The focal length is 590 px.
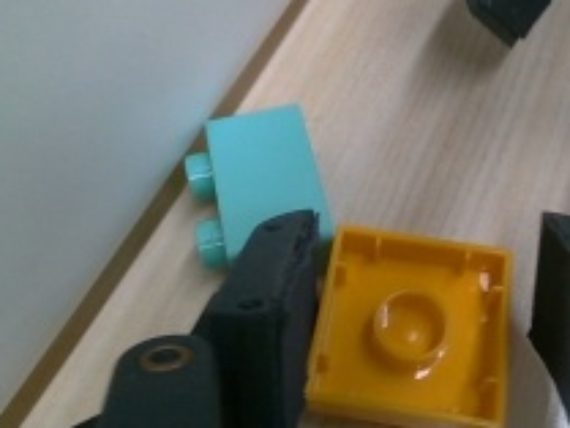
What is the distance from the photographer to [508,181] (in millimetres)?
124

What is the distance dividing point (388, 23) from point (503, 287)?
0.284 ft

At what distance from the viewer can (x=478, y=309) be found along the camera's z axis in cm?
9.4

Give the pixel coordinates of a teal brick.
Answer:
(268, 170)

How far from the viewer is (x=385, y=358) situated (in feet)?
0.30

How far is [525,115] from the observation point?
0.437 feet

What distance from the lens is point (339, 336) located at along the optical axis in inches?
3.72

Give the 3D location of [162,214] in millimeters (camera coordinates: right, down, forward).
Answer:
(-25, 0, 129)

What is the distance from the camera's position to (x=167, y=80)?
109 millimetres

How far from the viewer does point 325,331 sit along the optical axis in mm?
92

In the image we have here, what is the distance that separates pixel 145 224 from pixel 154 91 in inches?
1.27

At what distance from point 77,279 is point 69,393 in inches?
0.88

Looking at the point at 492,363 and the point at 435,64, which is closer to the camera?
the point at 492,363

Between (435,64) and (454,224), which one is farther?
(435,64)

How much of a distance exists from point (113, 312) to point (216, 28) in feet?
0.19

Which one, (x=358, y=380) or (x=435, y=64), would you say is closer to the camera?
(x=358, y=380)

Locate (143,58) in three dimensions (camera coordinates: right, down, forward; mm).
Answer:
(-22, -25, 101)

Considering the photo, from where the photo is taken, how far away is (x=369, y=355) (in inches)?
3.63

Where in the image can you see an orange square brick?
(410,350)
